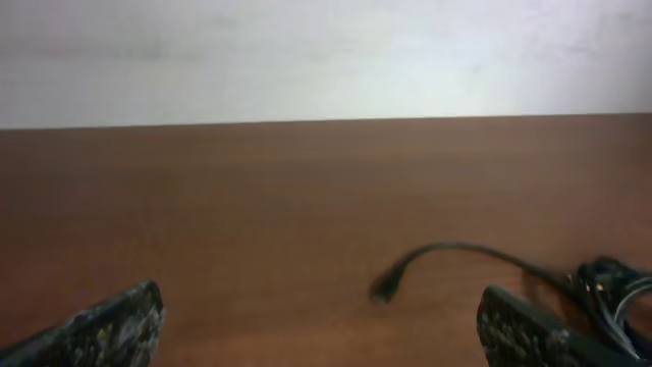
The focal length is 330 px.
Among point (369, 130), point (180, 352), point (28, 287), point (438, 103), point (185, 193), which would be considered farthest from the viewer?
point (438, 103)

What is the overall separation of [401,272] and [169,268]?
22.8cm

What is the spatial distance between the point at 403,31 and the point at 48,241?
0.577 metres

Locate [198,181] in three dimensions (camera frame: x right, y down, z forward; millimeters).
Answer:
(-174, -3, 447)

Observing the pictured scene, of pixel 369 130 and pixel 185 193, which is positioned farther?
pixel 369 130

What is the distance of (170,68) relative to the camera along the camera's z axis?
54.1 cm

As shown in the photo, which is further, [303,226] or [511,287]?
[303,226]

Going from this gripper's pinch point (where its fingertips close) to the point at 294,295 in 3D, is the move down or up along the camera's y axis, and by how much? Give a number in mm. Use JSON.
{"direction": "down", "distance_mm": 67}

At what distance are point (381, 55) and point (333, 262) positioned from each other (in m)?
0.402

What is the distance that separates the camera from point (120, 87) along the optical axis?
54.6cm

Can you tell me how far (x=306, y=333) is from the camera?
270mm

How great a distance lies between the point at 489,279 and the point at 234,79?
0.484 metres

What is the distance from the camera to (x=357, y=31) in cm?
55.3

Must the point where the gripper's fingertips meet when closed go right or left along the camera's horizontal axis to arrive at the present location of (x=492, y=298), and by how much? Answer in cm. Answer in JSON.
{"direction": "right", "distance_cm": 4.6}

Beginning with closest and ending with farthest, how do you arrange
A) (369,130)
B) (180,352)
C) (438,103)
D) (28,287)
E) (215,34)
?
(180,352) → (28,287) → (215,34) → (369,130) → (438,103)

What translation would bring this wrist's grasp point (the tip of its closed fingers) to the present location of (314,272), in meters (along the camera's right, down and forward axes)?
(-0.011, 0.053, 0.229)

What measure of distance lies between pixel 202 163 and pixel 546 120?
0.674 m

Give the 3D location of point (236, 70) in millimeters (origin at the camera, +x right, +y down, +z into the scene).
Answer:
(-152, -192, 559)

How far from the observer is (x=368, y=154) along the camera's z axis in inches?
20.89

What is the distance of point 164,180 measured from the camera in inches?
17.59

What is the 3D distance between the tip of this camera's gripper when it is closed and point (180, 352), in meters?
0.216

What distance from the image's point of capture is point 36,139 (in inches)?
20.97

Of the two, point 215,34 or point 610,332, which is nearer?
point 610,332

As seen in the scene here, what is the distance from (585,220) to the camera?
1.333 ft

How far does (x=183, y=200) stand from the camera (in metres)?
0.414

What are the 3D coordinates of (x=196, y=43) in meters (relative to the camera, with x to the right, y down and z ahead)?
(-0.210, -0.226, 0.527)

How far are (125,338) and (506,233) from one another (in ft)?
1.306
